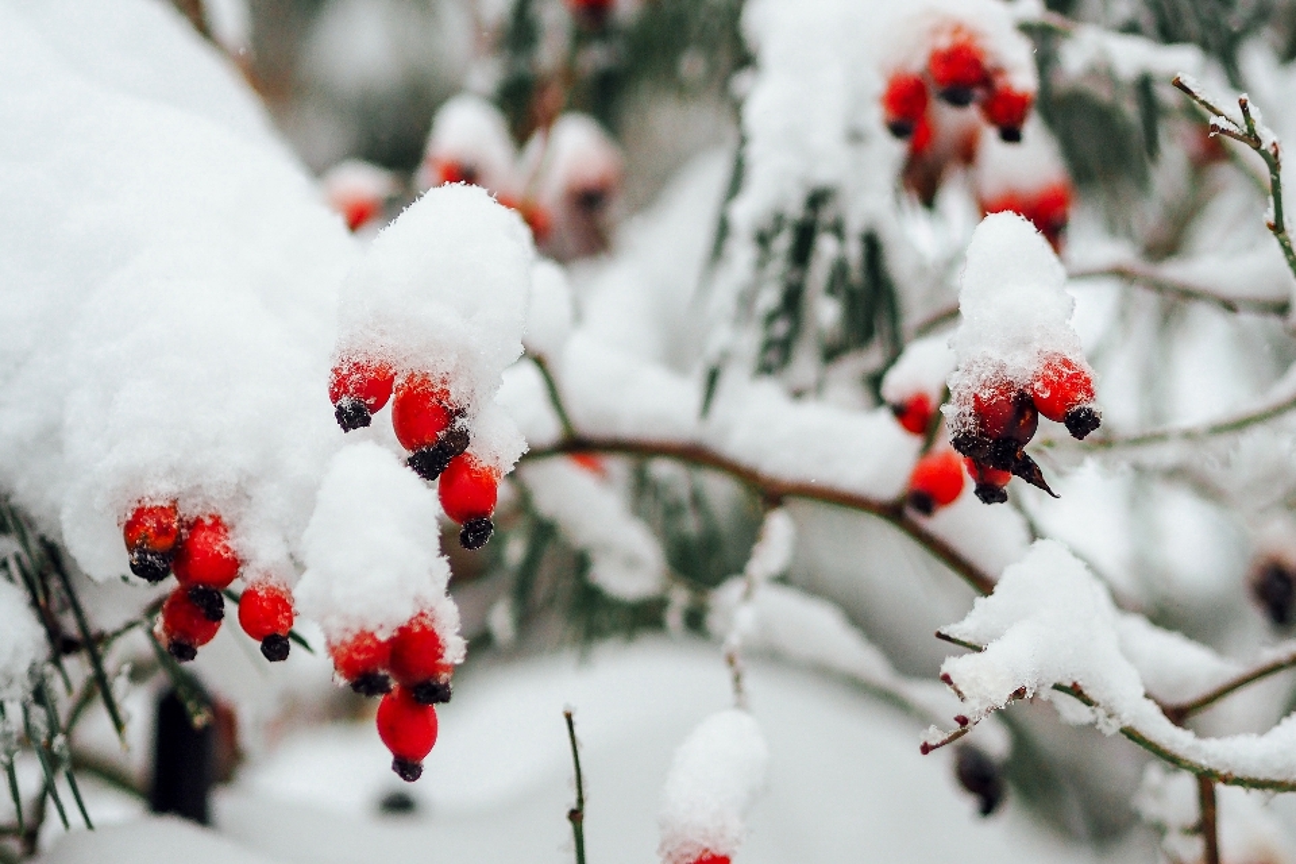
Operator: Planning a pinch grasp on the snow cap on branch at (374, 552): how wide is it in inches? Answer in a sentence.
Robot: The snow cap on branch at (374, 552) has a width of 1 inch.
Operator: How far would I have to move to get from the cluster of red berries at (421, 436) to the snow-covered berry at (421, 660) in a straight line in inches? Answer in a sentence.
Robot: The estimated distance from the snow-covered berry at (421, 660) to the cluster of red berries at (421, 436) is 2 inches.
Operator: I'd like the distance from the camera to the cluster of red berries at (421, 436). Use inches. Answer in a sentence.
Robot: Along the camera's viewing axis, the cluster of red berries at (421, 436) is 11 inches out.
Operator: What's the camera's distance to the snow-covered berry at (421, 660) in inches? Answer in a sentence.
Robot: The estimated depth of the snow-covered berry at (421, 660) from the camera is 11 inches.
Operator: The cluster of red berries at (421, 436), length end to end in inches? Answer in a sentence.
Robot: The longest side of the cluster of red berries at (421, 436) is approximately 2 inches.
